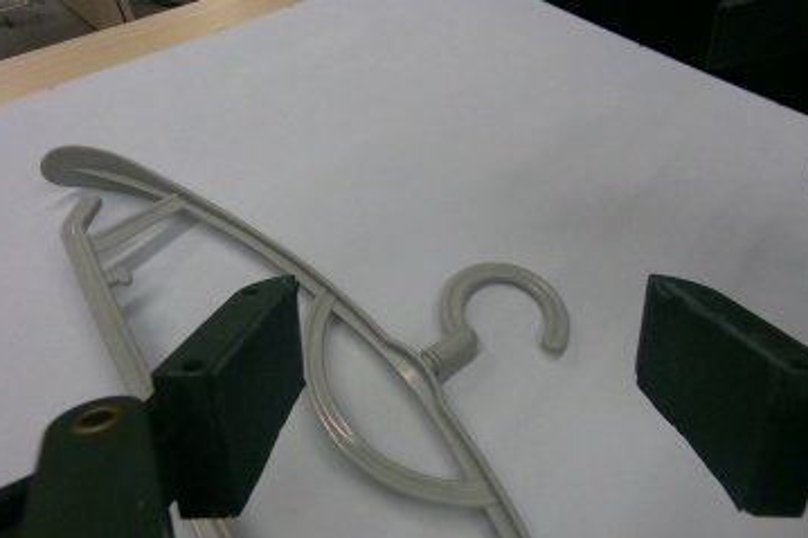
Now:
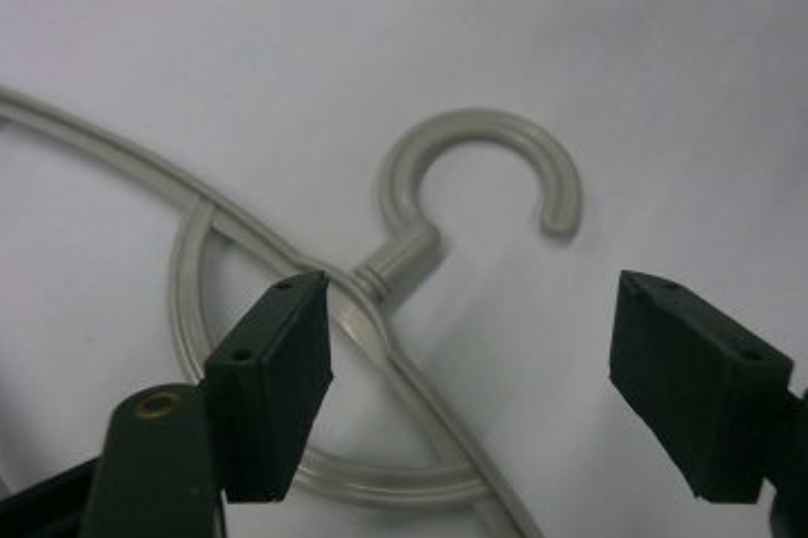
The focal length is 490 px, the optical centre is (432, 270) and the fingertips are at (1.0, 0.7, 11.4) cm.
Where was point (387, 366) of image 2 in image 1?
[438, 415]
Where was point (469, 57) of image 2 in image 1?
[504, 229]
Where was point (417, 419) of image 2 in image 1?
[454, 451]
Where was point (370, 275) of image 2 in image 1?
[432, 356]
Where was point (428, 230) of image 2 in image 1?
[470, 334]
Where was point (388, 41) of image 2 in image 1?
[453, 210]
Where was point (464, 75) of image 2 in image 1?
[500, 240]
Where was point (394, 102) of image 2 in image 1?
[454, 250]
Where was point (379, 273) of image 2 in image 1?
[438, 355]
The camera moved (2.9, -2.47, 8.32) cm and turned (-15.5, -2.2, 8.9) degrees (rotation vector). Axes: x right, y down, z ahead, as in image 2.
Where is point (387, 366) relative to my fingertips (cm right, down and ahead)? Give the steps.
Same point in image 1: (438, 415)
Lens distortion: small
With the camera's turn undone = (438, 415) rotated by (15.5, 2.2, -8.9) degrees = (468, 275)
Shift in y = 275 - 366 = -91 px
Pixels from centre = 275 - 270 = 5 px
Depth = (focal length × move down - pixels from centre × move ahead) / shift = (490 × (-2.47) - 5 × 8.32) / (-91) = (-1210.3 - 41.6) / (-91) = -1251.9 / (-91) = 13.8 cm
Right of the camera = (x - centre x) × depth / focal length = (387 - 432) × 13.8 / 490 = -1.3 cm
Down from the camera = (y - centre y) × depth / focal length = (366 - 270) × 13.8 / 490 = 2.7 cm
From the fingertips = (right, down, depth) - fingertips = (-1.3, 2.7, 13.8) - (1.0, 0.7, 11.4) = (-2.3, 2.0, 2.4) cm
Would the fingertips close on that exact spot? no
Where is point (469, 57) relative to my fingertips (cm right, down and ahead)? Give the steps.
Same point in image 1: (504, 229)
Lens distortion: small
With the camera's turn undone = (504, 229) rotated by (15.5, 2.2, -8.9) degrees = (510, 75)
Shift in x = 510 - 469 = 41 px
Pixels from centre = 510 - 432 = 78 px
Depth = (focal length × move right - pixels from centre × move ahead) / shift = (490 × 2.9 - 78 × 8.32) / 41 = (1421 - 648.96) / 41 = 772.04 / 41 = 18.8 cm
Right of the camera = (x - centre x) × depth / focal length = (469 - 432) × 18.8 / 490 = 1.4 cm
Down from the camera = (y - centre y) × depth / focal length = (57 - 270) × 18.8 / 490 = -8.2 cm
From the fingertips = (right, down, depth) - fingertips = (1.4, -8.2, 18.8) - (1.0, 0.7, 11.4) = (0.4, -8.9, 7.4) cm
Would the fingertips close on that exact spot? no
